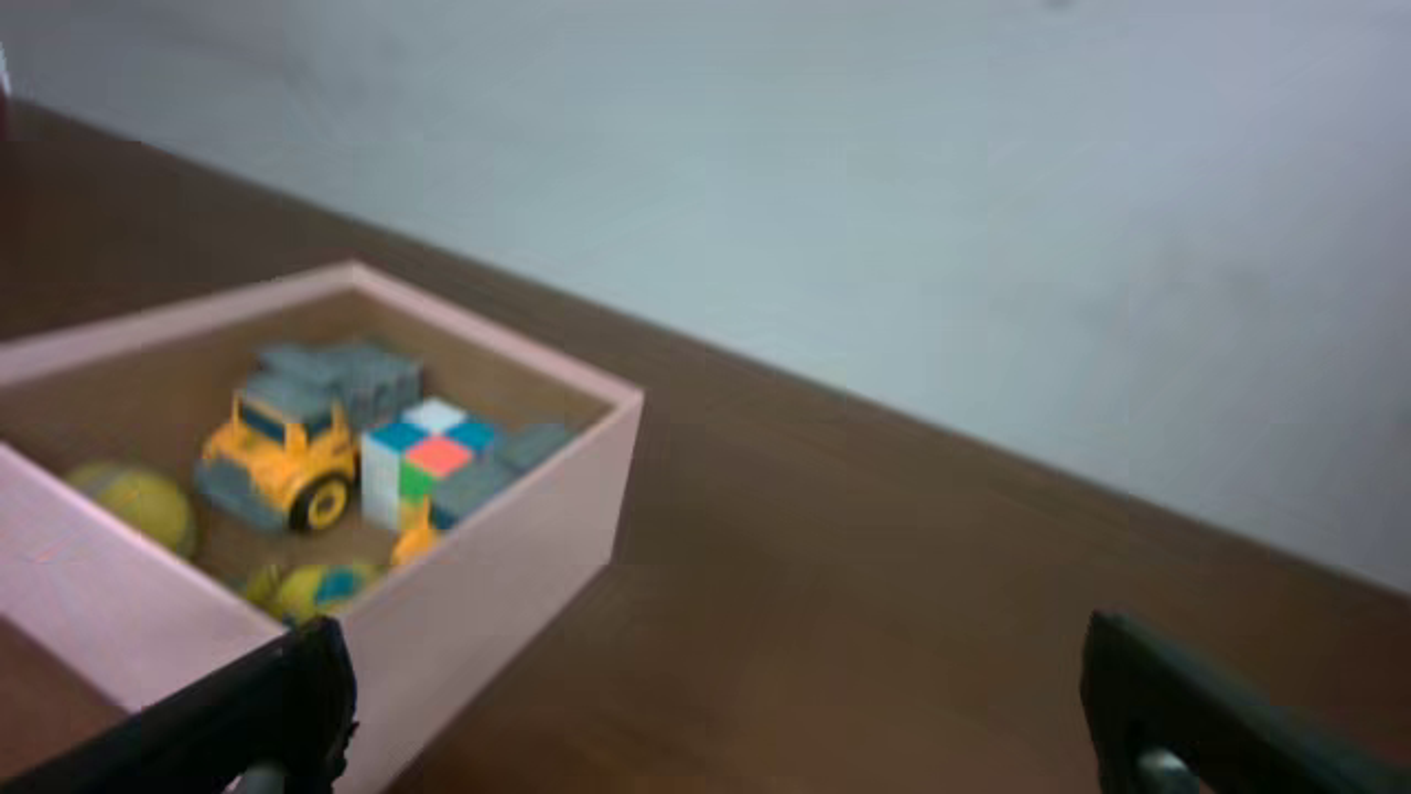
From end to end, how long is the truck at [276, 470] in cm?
About 10.6 centimetres
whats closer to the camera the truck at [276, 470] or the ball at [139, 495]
The ball
